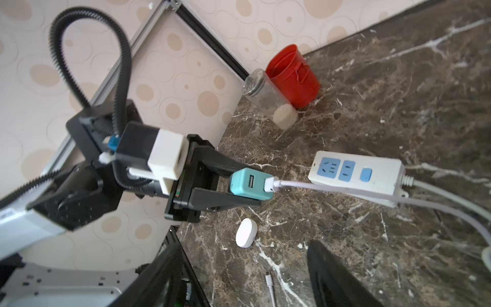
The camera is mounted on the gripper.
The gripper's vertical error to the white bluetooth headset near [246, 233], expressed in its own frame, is 0.234 meters down.
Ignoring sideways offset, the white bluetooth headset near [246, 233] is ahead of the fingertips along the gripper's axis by 0.206 meters.
